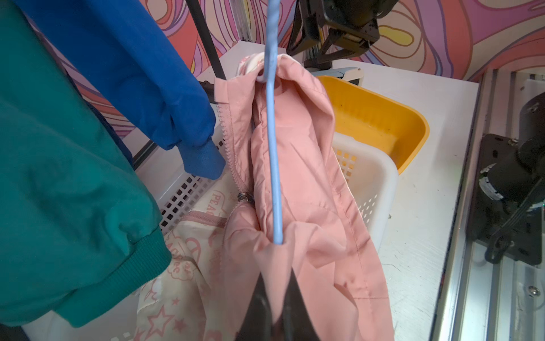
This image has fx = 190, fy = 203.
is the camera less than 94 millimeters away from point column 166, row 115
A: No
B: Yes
A
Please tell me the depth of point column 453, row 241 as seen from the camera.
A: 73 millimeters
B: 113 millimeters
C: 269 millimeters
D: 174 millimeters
C
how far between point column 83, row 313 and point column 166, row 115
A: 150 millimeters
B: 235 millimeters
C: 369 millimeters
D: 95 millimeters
A
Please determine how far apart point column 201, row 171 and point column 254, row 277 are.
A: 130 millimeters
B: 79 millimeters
A
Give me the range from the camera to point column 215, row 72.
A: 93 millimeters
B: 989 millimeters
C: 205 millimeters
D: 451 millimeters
D
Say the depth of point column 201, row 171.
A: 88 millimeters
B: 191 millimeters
B
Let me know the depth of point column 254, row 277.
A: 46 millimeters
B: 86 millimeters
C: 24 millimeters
B
